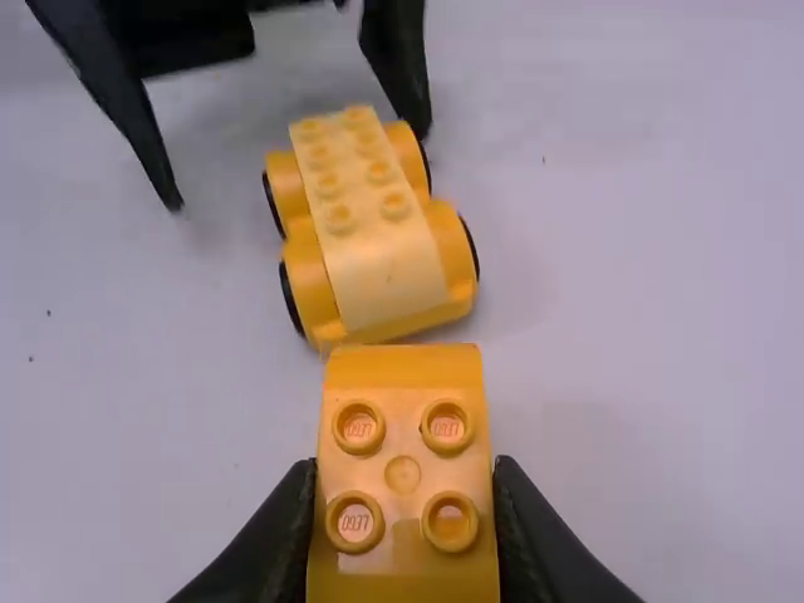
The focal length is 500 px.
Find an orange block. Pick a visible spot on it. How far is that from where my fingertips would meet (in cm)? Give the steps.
Where the fingertips would meet: at (407, 488), depth: about 9.5 cm
Orange block: at (402, 378), depth: about 9.7 cm
Ahead = object depth - fingertip depth = 9.7 - 9.5 = 0.2 cm
Right of the fingertips: about -0.1 cm
Down from the fingertips: about -2.1 cm
Straight-line distance = sqrt(ahead^2 + right^2 + down^2) = sqrt(0.2^2 + (-0.1)^2 + (-2.1)^2) = 2.1 cm
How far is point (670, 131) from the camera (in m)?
0.214
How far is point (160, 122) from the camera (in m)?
0.257
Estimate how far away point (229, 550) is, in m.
0.062
